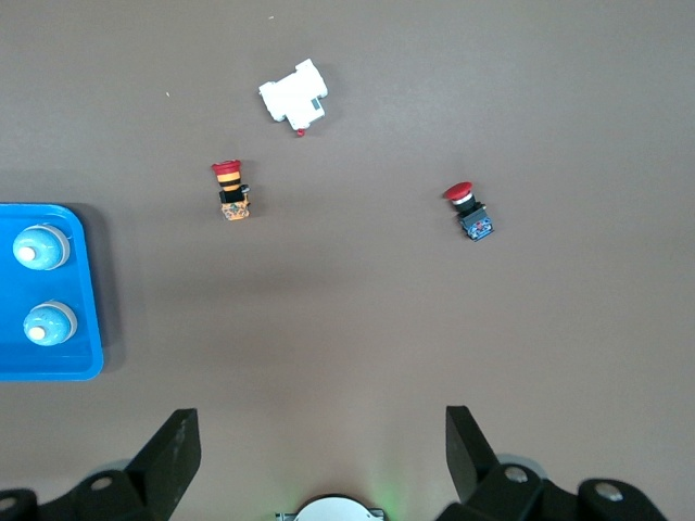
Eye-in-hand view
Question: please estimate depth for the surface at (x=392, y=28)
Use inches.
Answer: around 21 inches

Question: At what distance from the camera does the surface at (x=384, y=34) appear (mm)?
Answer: around 536 millimeters

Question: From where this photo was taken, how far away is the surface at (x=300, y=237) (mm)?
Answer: around 605 millimeters

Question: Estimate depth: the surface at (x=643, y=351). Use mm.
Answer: around 666 millimeters

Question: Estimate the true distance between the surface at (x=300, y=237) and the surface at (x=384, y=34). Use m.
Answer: around 0.29 meters

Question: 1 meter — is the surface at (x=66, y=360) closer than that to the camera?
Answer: yes

